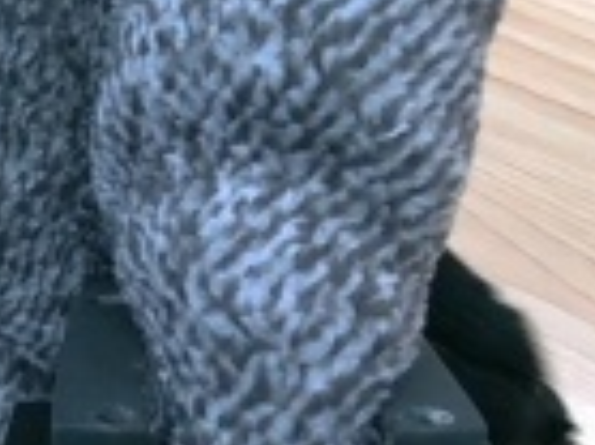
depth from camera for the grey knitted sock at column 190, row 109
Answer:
It's 8.2 centimeters away.
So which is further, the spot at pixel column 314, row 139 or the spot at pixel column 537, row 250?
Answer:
The spot at pixel column 537, row 250, I'd say.
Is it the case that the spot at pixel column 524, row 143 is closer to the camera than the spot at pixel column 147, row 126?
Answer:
no
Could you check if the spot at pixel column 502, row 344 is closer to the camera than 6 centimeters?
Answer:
no
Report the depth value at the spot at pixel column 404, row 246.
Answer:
About 8.4 centimeters from the camera.
